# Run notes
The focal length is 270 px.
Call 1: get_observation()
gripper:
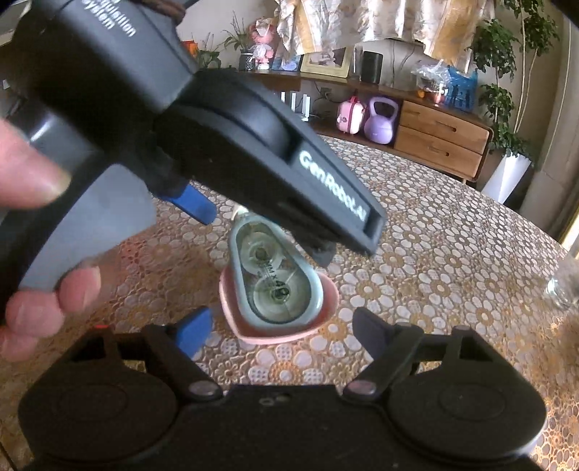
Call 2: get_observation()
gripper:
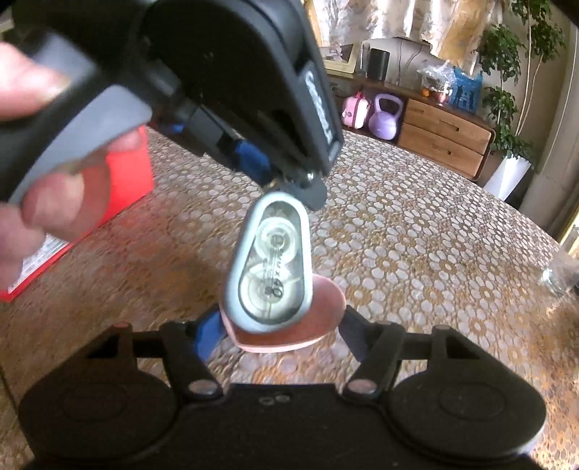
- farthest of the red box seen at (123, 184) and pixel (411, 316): The red box seen at (123, 184).
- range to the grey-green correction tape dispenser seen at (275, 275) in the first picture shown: 16.3 centimetres.
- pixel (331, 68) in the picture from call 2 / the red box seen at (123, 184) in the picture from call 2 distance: 172.9 centimetres.
